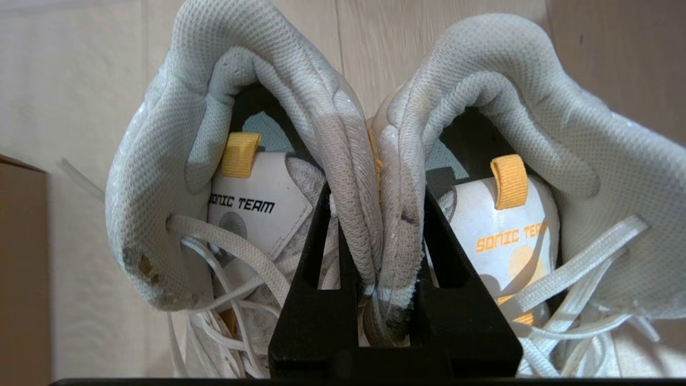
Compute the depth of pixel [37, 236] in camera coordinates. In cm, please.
The range from the camera to pixel [37, 236] is 35.1 cm.
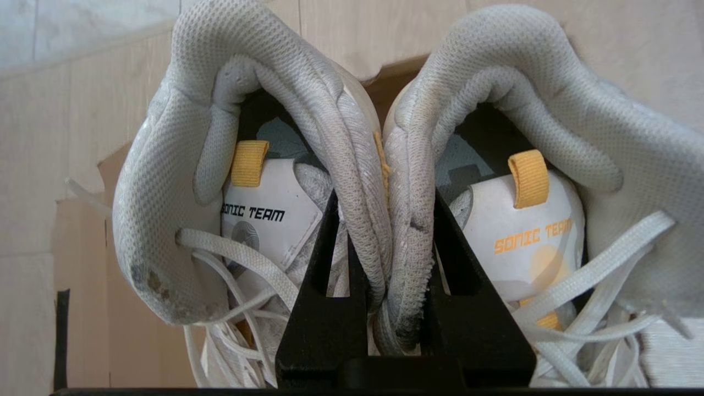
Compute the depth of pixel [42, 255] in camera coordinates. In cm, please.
The range from the camera to pixel [42, 255] is 56.5 cm.
